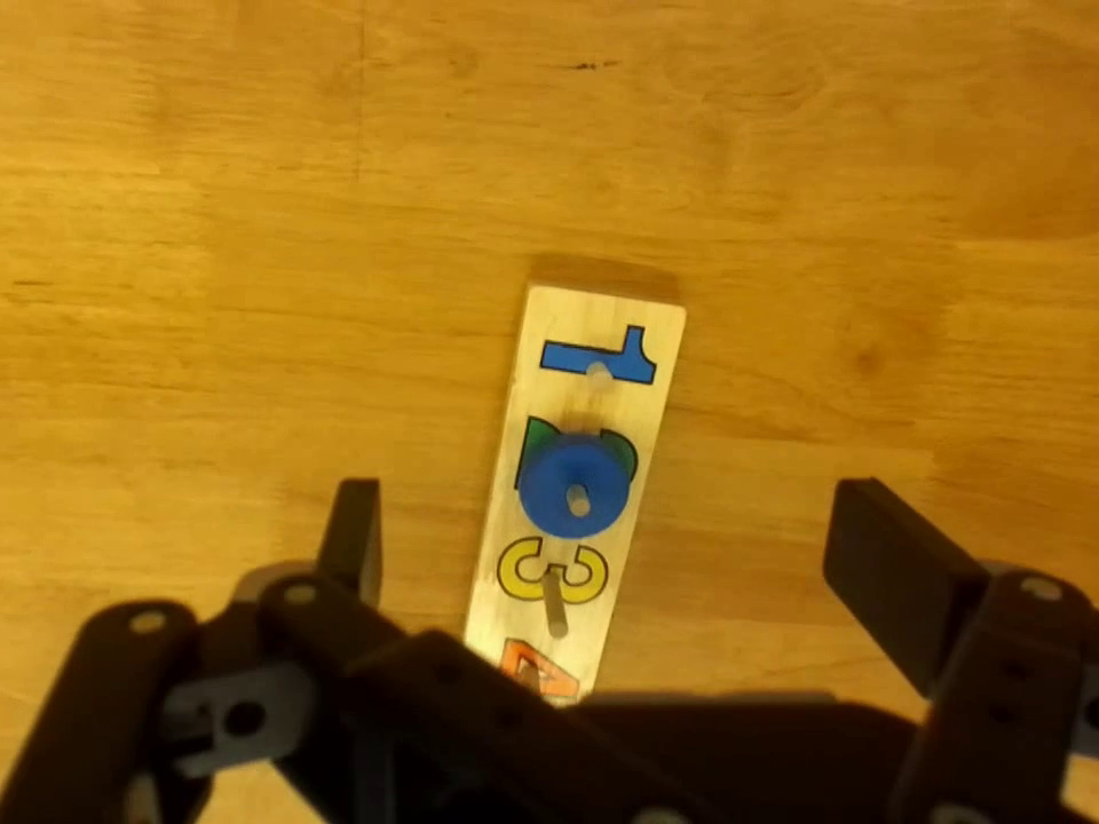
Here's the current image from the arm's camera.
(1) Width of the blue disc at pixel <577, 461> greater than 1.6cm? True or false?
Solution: True.
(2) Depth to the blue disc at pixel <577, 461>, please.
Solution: The depth is 29.0cm.
